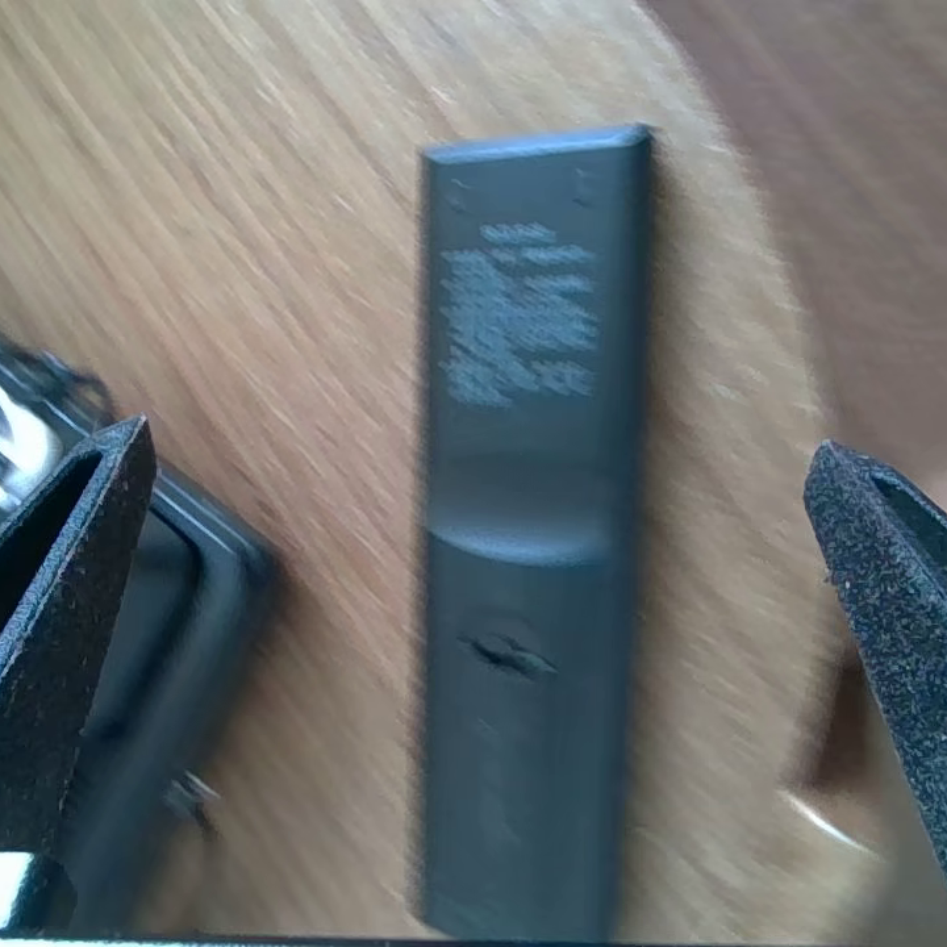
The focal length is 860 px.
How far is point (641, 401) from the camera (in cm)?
18.1
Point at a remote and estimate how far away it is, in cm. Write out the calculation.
Pixel: (528, 526)
Endpoints: (423, 533), (636, 534)
Apparent size = √((636 - 423)² + (534 - 533)²) = 213 px
Real size ≈ 4.6 cm
Depth = focal length · real size / apparent size = 860 · 4.6 / 213 = 18.6 cm
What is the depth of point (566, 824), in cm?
18.9
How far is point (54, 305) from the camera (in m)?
0.27
